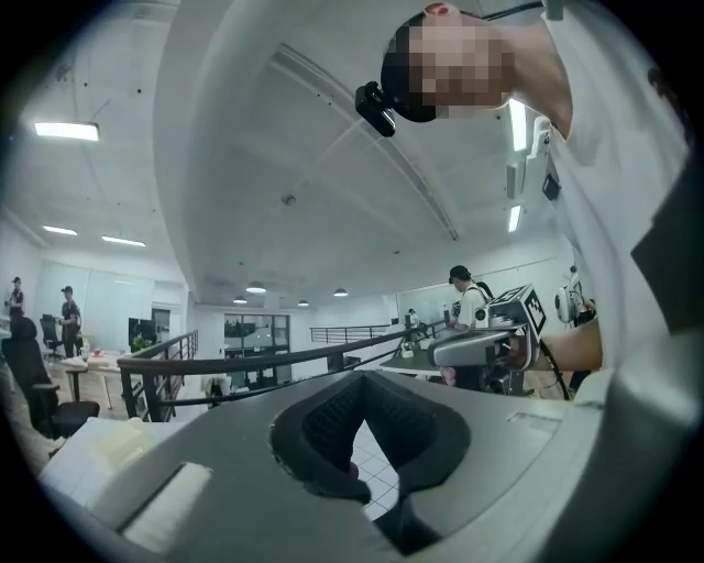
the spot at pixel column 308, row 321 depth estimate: 7416 millimeters
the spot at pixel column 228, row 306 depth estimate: 6123 millimeters
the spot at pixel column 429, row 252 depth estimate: 5077 millimeters
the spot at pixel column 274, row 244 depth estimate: 4003 millimeters
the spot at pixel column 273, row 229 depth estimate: 3425 millimeters
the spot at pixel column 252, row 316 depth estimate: 6426 millimeters
